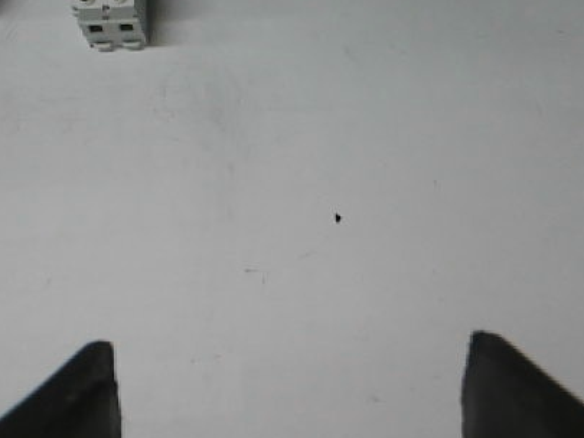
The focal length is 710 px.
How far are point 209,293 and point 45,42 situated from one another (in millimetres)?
192

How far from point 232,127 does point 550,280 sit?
0.649ft

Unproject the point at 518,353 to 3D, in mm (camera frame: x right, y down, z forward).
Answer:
(33, 20, 106)

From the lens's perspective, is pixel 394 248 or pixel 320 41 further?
pixel 320 41

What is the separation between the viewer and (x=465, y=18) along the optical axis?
0.447 meters

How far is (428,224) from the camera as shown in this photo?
1.307ft

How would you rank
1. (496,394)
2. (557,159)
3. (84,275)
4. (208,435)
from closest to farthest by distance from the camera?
(496,394) → (208,435) → (84,275) → (557,159)

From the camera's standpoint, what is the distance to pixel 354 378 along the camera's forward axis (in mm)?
368

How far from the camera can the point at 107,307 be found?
0.380 meters

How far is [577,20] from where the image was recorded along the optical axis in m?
0.447

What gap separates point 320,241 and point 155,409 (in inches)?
4.87

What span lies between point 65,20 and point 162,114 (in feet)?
0.301

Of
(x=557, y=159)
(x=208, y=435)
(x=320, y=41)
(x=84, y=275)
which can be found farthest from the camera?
(x=320, y=41)

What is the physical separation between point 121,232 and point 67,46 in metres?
0.129

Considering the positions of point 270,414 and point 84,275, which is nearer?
point 270,414

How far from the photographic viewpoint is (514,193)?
0.405 metres

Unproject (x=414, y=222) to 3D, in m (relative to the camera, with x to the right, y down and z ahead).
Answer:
(0.069, 0.002, 0.398)

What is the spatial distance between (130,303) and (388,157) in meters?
0.167

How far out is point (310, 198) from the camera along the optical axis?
1.324 ft

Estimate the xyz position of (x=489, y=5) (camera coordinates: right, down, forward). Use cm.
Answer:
(12.6, -13.6, 45.1)

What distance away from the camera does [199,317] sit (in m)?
0.379

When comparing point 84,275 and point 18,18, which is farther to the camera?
point 18,18

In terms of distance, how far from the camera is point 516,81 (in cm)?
43.1
